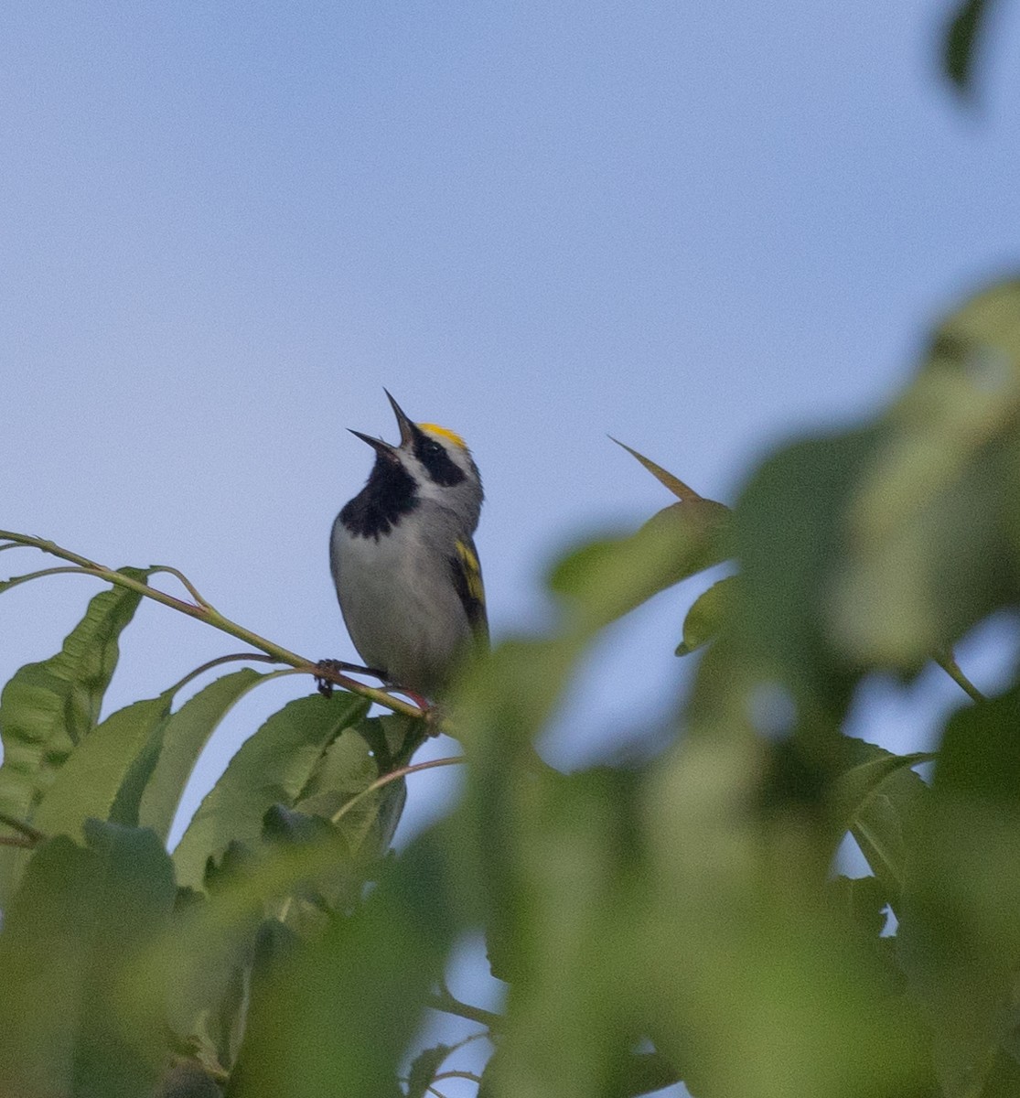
Measured point to point, the serrated leaf at (263, 776) and the spot at (685, 862) are 25 cm apart.
The front-to-back separation from the spot at (844, 683) back to the serrated leaf at (263, 776) is 23 cm.
The straight-line distance between the spot at (844, 683) and the spot at (980, 575) is 3 cm.
The scene depth at the spot at (776, 635) is 37 cm.
